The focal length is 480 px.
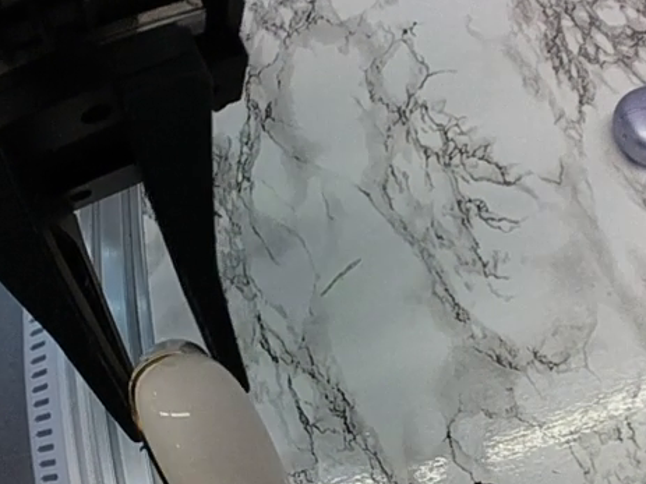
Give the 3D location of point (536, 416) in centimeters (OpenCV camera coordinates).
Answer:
(10.3, 8.2, 20.4)

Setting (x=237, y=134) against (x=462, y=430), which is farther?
(x=237, y=134)

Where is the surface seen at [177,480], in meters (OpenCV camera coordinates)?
(-0.030, 0.049, 0.089)

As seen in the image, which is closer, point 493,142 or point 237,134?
point 493,142

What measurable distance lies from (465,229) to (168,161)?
0.617 ft

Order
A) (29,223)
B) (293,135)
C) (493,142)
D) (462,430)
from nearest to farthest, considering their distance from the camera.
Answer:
(29,223)
(462,430)
(493,142)
(293,135)

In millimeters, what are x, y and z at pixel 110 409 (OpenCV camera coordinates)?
(-50, 39, 101)

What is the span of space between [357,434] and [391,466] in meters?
0.02

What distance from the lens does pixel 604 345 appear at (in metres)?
0.21

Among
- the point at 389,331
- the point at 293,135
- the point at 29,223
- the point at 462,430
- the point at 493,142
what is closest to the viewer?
the point at 29,223

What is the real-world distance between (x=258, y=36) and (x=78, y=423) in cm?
31.5

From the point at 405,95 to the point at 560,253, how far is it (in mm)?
138

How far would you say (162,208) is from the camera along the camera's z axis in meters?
0.10

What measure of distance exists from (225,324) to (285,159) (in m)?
0.21

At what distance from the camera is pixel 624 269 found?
0.712 feet

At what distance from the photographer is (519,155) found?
0.26 metres

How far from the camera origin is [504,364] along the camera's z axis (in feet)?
0.72

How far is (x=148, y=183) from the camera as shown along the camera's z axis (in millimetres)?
98

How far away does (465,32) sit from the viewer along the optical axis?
0.997 ft

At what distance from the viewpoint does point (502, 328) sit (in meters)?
0.23

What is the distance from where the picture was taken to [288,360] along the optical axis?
25.1 centimetres

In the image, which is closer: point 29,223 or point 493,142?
point 29,223

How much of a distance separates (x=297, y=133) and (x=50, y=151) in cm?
21.4
